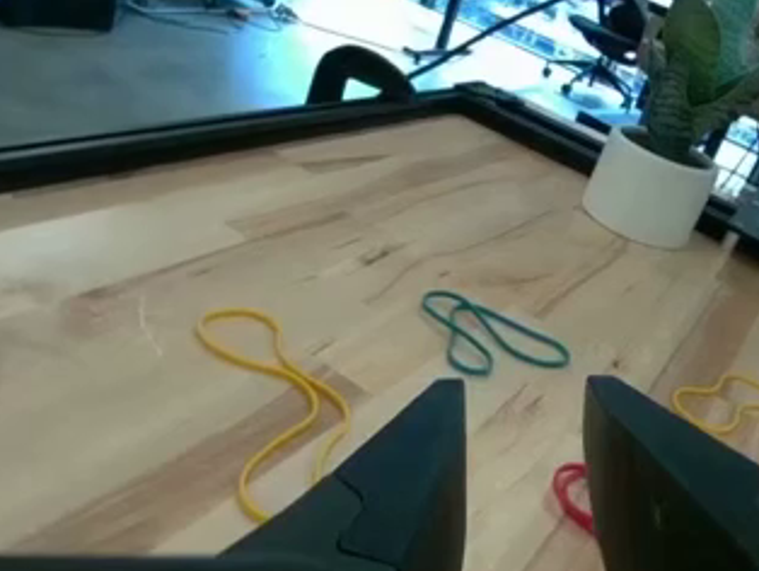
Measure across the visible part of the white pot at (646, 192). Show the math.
Actual size ≈ 9.6 cm
Edge pixels: (594, 173), (701, 209)
Size in the image = √((701 - 594)² + (209 - 173)²) = 113 px
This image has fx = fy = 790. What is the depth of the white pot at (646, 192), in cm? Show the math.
Depth = focal length · actual size / size in the image = 790 · 9.6 / 113 = 67.1 cm
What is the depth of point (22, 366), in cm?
30.4
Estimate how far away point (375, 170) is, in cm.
61.0
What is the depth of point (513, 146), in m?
0.80
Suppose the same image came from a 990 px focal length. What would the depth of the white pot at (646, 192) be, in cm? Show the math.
Depth = focal length · actual size / size in the image = 990 · 9.6 / 113 = 84.1 cm
